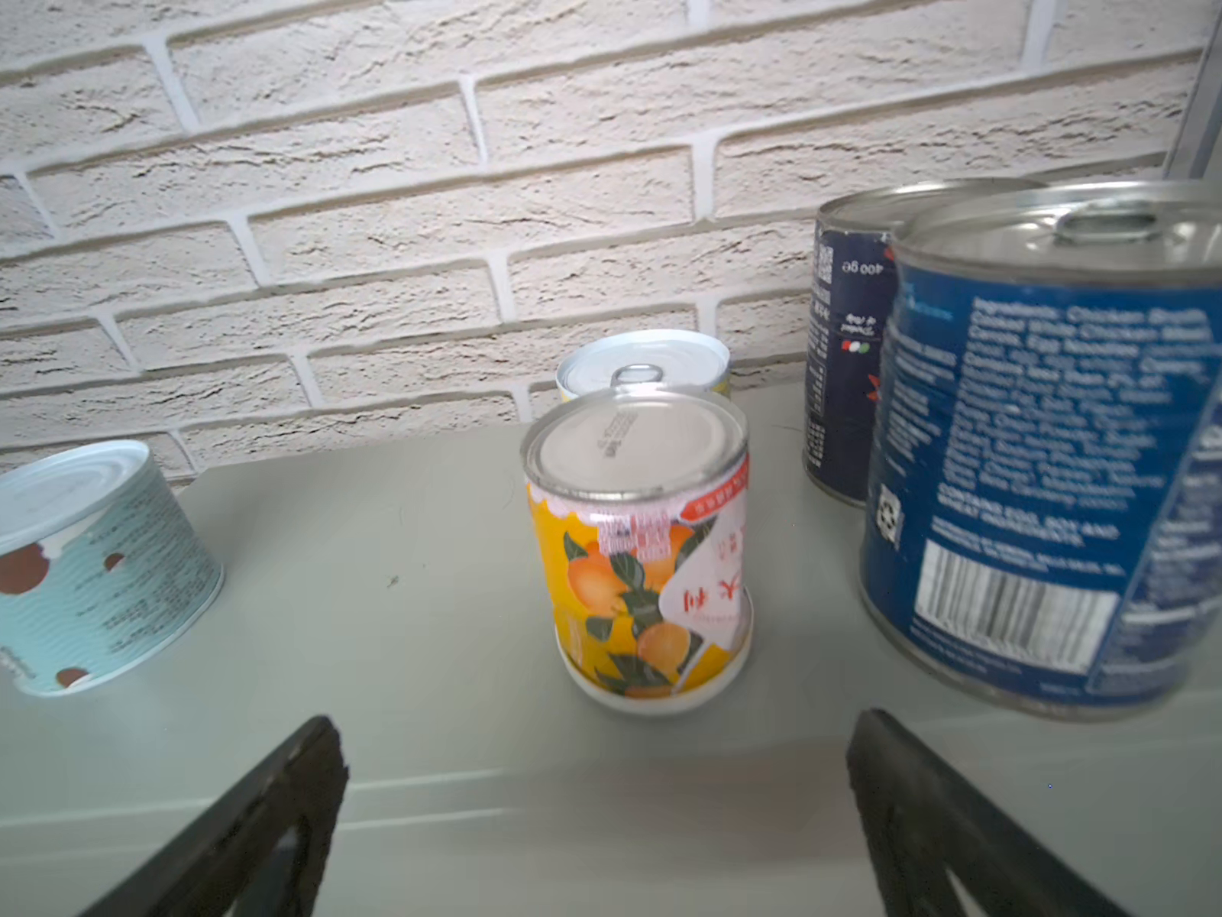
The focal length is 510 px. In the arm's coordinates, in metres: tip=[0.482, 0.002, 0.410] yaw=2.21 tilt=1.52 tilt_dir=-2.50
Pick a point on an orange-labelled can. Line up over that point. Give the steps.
Orange-labelled can: pixel (641, 547)
Where the gripper would land: (628, 885)
Error right in the picture ≈ 0.015 m
Error up in the picture ≈ 0.042 m
Picture right, in the arm's axes = (cos(yaw), sin(yaw)) = (cos(2.21), sin(2.21)) = (-0.597, 0.803)
Picture up, in the arm's axes = (-sin(yaw), cos(yaw)) = (-0.803, -0.597)
Move = error right × picture right + error up × picture up = 0.015 × (-0.597, 0.803) + 0.042 × (-0.803, -0.597) = (-0.043, -0.013) m
Target = tip + move = (0.482, 0.002) + (-0.043, -0.013) = (0.439, -0.011) m
Distance to move = √((-0.043)² + (-0.013)²) = 0.045 m
Lined up to begin with (within 0.02 m)? 0.045 ≥ 0.02, so no
